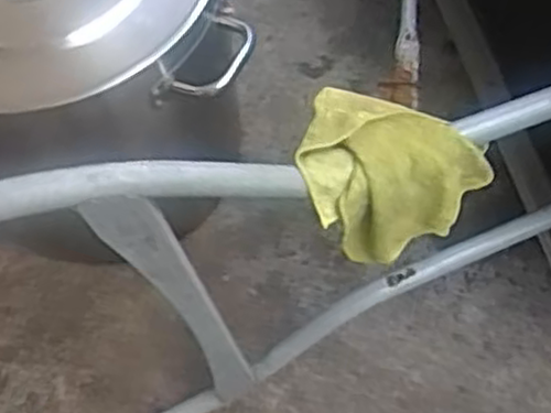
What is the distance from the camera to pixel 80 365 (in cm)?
116.2

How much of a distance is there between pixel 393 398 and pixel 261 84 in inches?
22.47

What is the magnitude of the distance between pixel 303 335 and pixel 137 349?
0.927 feet

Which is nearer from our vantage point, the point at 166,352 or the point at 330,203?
the point at 330,203

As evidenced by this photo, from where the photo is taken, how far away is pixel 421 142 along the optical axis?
724 millimetres

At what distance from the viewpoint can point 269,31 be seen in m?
1.438

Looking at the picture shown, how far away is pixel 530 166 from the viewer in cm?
118.8

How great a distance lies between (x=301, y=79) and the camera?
1.396 m

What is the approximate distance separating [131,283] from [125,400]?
0.575 feet

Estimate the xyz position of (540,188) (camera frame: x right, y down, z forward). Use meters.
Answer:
(0.391, -0.026, 1.186)

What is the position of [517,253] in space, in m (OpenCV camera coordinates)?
(0.374, 0.073, 1.241)

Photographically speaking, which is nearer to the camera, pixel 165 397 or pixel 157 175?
pixel 157 175

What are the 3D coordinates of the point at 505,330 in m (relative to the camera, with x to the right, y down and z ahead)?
(0.340, 0.184, 1.187)

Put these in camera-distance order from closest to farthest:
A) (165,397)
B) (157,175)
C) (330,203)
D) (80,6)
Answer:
1. (157,175)
2. (330,203)
3. (80,6)
4. (165,397)

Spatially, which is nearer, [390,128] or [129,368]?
[390,128]

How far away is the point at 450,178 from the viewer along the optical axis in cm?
74.5

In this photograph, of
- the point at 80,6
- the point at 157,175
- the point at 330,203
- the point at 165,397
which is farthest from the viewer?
the point at 165,397

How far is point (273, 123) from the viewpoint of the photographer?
1339 millimetres

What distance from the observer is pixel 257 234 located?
1259 mm

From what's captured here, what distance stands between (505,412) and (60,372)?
63.2 centimetres

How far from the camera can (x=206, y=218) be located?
1.251m

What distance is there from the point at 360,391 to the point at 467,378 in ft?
0.509

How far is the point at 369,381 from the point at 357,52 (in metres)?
0.569
